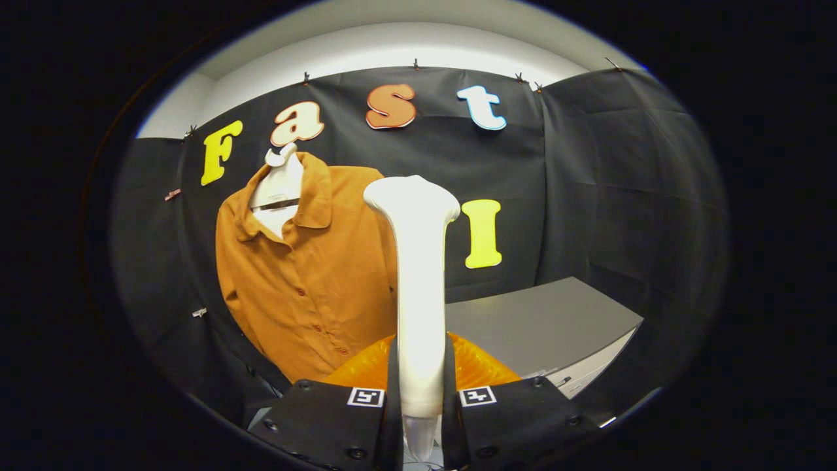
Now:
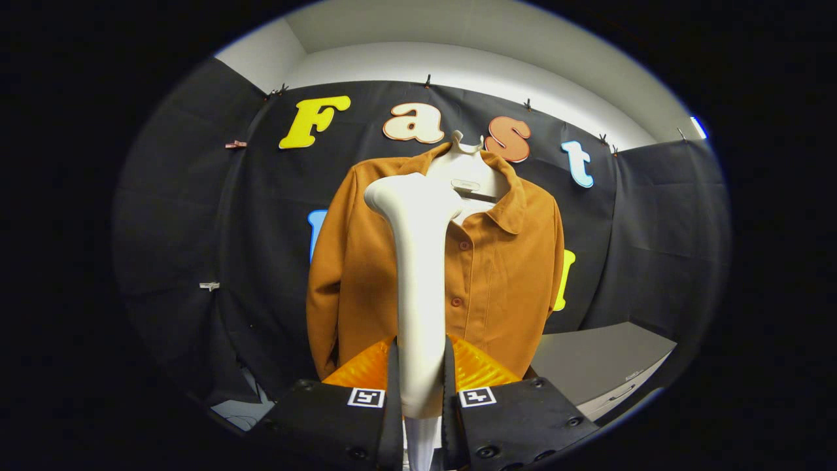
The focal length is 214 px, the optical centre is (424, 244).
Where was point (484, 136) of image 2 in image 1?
[365, 111]
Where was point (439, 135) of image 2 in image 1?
[319, 127]
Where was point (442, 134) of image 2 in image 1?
[322, 126]
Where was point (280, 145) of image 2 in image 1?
[202, 183]
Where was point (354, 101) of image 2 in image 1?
[245, 122]
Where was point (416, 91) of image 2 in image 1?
[296, 92]
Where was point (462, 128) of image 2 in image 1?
[340, 113]
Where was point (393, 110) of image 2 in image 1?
[277, 118]
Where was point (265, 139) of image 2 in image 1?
[191, 179]
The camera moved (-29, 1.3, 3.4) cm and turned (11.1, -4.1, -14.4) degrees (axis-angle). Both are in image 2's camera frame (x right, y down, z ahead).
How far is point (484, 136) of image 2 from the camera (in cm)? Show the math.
Match in image 1: (365, 111)
Lens distortion: too large to triangulate
Estimated depth: about 73.5 cm
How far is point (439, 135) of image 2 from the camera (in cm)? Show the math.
Match in image 1: (319, 127)
Lens distortion: too large to triangulate
Estimated depth: about 70.7 cm
